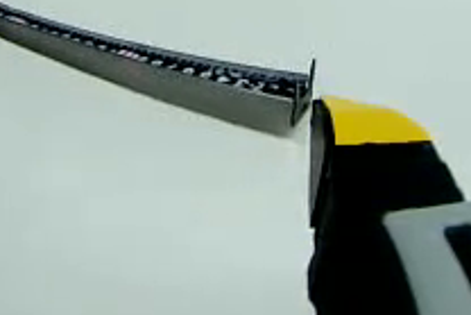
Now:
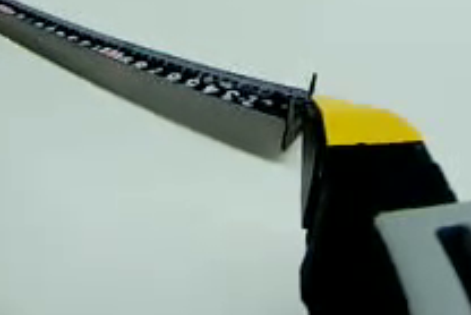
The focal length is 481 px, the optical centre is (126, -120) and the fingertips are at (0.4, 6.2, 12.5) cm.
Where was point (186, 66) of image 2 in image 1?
[198, 62]
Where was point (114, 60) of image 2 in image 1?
[130, 60]
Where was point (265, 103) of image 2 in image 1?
[273, 87]
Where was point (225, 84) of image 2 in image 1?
[235, 75]
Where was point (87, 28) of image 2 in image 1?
[101, 34]
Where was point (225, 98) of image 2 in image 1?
[236, 86]
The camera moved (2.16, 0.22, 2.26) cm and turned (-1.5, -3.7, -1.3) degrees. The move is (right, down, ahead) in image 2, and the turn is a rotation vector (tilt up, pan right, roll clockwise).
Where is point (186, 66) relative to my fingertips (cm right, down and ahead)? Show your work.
Match in image 1: (198, 62)
Lens distortion: large, but it has little effect on this depth
With the camera's turn undone = (198, 62) rotated by (1.5, 3.7, 1.3) degrees = (225, 52)
Parallax in x = 225 - 186 = 39 px
Pixels from centre = 225 - 126 = 99 px
Depth = (focal length × move right - pixels from centre × move ahead) / parallax = (481 × 2.16 - 99 × 2.26) / 39 = (1038.96 - 223.74) / 39 = 815.22 / 39 = 20.9 cm
Right of the camera ≈ 2.8 cm
Down from the camera ≈ 8.6 cm
Offset = (right, down, depth) - fingertips = (2.8, 8.6, 20.9) - (0.4, 6.2, 12.5) = (2.4, 2.4, 8.4) cm
Would closing now pinch that exact spot? no
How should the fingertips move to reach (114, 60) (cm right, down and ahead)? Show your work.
Match in image 1: (130, 60)
Lens distortion: small
With the camera's turn undone = (130, 60) rotated by (1.5, 3.7, 1.3) degrees = (157, 47)
Parallax in x = 157 - 114 = 43 px
Pixels from centre = 157 - 126 = 31 px
Depth = (focal length × move right - pixels from centre × move ahead) / parallax = (481 × 2.16 - 31 × 2.26) / 43 = (1038.96 - 70.06) / 43 = 968.9 / 43 = 22.5 cm
Right of the camera ≈ -0.6 cm
Down from the camera ≈ 8.8 cm
Offset = (right, down, depth) - fingertips = (-0.6, 8.8, 22.5) - (0.4, 6.2, 12.5) = (-1.0, 2.6, 10.0) cm
Would closing now pinch that exact spot? no
